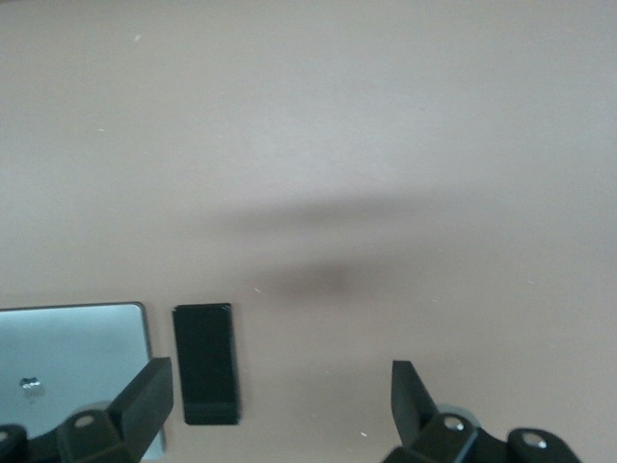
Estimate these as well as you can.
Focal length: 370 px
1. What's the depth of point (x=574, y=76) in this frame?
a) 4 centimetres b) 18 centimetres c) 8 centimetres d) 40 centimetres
d)
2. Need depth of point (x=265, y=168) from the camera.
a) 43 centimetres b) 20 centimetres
a)
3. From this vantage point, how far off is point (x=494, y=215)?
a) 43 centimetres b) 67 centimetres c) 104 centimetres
a)
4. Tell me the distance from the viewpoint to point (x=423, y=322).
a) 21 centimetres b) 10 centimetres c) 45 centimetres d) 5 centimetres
c)
